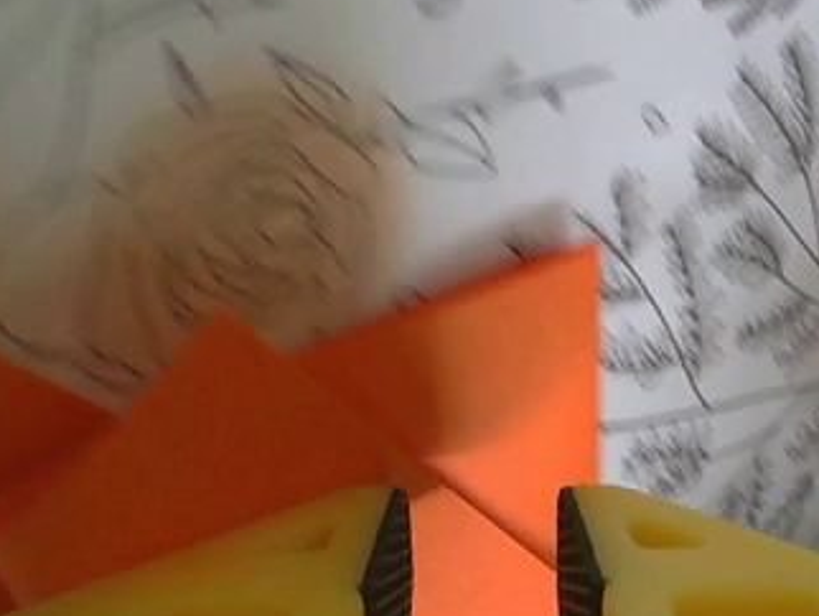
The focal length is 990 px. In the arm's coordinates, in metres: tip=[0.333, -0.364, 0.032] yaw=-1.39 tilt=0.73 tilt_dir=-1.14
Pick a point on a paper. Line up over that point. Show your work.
Paper: pixel (487, 367)
Where the gripper would land: (439, 495)
Offset right in the picture ≈ 0.008 m
Offset up in the picture ≈ 0.011 m
Picture right, in the arm's axes = (cos(yaw), sin(yaw)) = (cos(-1.39), sin(-1.39)) = (0.180, -0.984)
Picture up, in the arm's axes = (-sin(yaw), cos(yaw)) = (0.984, 0.180)
Move = offset right * picture right + offset up * picture up = 0.008 * (0.180, -0.984) + 0.011 * (0.984, 0.180) = (0.012, -0.006) m
Goal = tip + move = (0.333, -0.364) + (0.012, -0.006) = (0.345, -0.370) m
Distance to move = sqrt(0.012^2 + (-0.006)^2) = 0.013 m
Already lined up (within 0.02 m)? 0.013 < 0.02, so yes
